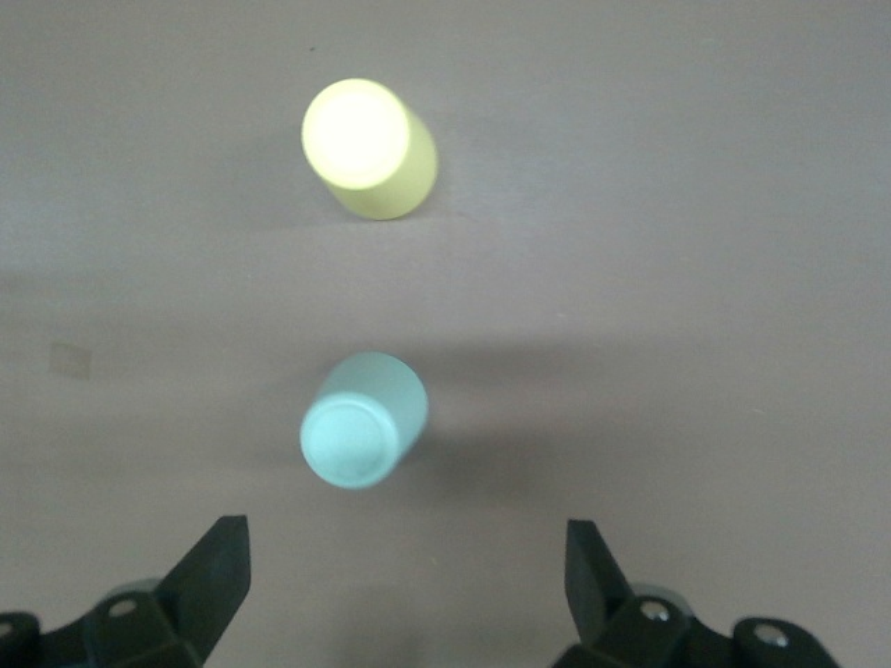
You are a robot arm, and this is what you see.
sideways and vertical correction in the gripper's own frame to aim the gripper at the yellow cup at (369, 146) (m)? 0.029 metres to the left, then 0.144 metres up.
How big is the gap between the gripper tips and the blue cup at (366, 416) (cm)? Approx. 13.6 centimetres.
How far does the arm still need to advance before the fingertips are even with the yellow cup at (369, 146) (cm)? Approx. 13.2 centimetres.
